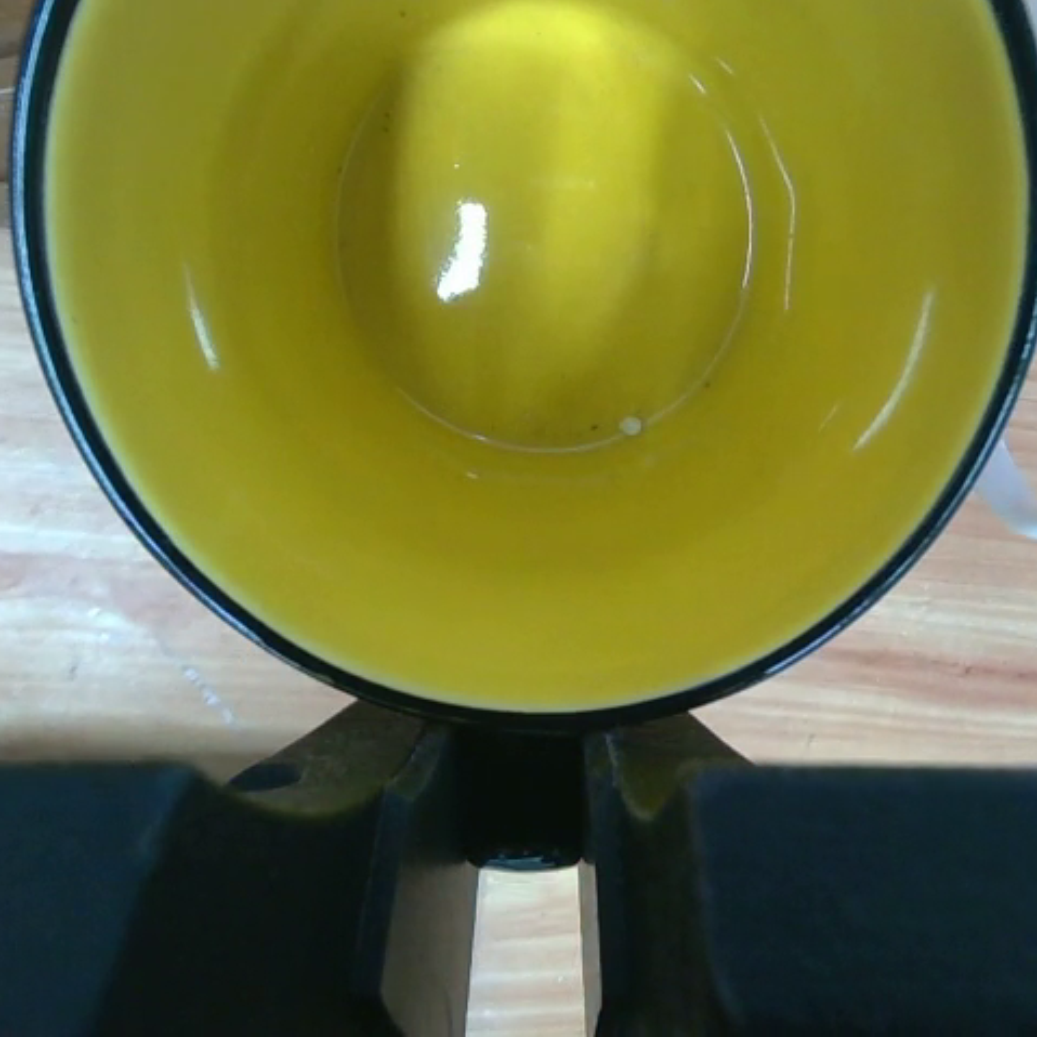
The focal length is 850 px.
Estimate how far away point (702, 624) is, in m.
0.090
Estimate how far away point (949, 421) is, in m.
0.083
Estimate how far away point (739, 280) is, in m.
0.132
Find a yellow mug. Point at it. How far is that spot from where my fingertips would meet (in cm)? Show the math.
Where the fingertips would meet: pixel (533, 623), depth ≈ 14.9 cm
Yellow mug: pixel (540, 353), depth ≈ 13.7 cm
Ahead = object depth - fingertip depth = 13.7 - 14.9 = -1.2 cm
Right of the fingertips ≈ 0.2 cm
Down from the fingertips ≈ -4.5 cm
Straight-line distance = sqrt(ahead^2 + right^2 + down^2) = sqrt((-1.2)^2 + 0.2^2 + (-4.5)^2) = 4.7 cm
